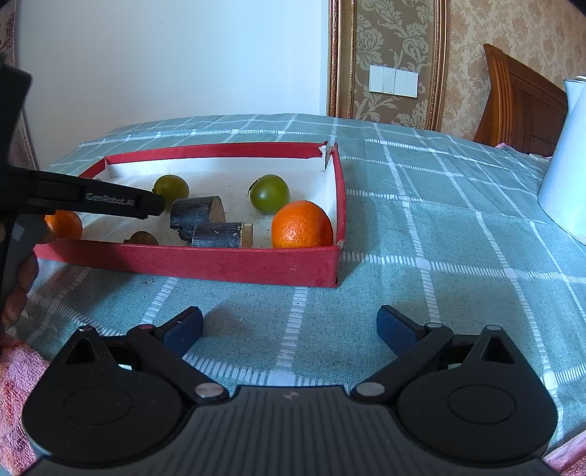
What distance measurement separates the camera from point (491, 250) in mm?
207

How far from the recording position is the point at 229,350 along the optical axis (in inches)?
5.48

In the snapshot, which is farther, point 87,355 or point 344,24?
point 344,24

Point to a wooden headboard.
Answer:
[519, 106]

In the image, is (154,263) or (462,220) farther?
(462,220)

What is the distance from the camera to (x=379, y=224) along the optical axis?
0.236 metres

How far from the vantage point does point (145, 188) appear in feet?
0.960

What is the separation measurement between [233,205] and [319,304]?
139 millimetres

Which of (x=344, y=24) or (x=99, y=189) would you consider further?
(x=344, y=24)

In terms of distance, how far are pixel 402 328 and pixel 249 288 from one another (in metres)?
0.104

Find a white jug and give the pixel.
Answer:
(565,157)

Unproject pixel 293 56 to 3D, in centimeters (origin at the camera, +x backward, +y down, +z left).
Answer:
(-72.6, -59.9, -0.7)

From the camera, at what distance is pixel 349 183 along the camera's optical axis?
30.2cm

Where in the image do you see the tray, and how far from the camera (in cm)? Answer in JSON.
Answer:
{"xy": [190, 262], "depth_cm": 16.6}

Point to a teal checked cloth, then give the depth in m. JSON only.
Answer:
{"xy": [439, 227], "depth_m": 0.235}

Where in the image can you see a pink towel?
(15,374)

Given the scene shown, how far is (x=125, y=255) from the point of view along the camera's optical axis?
0.166 m

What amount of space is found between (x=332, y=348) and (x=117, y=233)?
0.214 metres

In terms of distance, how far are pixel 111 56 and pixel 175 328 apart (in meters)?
1.033

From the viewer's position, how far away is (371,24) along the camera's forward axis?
597 mm

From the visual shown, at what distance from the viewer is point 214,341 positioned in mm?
144

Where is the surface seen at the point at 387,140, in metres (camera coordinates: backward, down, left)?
(-0.445, -0.186, -0.173)
